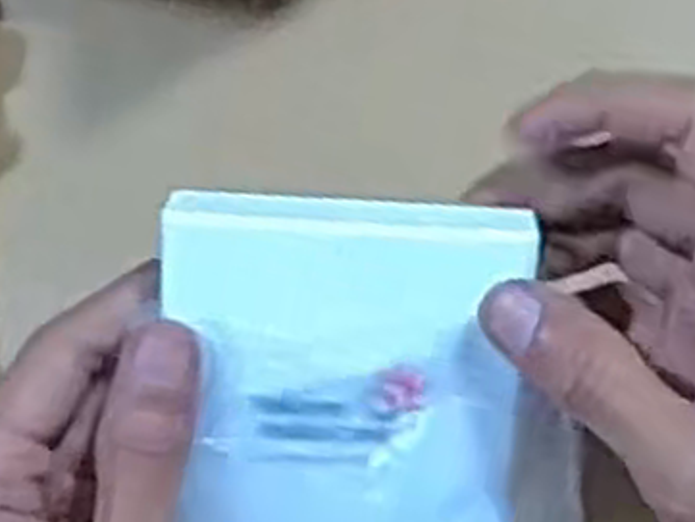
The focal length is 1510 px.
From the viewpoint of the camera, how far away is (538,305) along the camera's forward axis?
334 millimetres

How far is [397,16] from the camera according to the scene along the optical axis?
18.22 inches

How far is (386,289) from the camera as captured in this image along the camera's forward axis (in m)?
0.35

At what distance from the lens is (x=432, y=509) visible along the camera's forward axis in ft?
1.16

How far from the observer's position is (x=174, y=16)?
1.547 feet

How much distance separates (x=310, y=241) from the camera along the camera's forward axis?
1.155 feet

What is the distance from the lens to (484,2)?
0.46 meters

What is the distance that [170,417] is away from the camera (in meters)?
0.35

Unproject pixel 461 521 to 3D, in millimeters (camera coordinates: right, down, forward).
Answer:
(27, 62, 356)

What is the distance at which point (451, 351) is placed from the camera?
35.3 centimetres

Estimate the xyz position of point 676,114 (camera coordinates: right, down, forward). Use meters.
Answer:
(0.073, -0.033, 0.333)

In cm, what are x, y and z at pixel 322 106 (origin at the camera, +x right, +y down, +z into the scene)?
(-0.7, -4.5, 45.4)
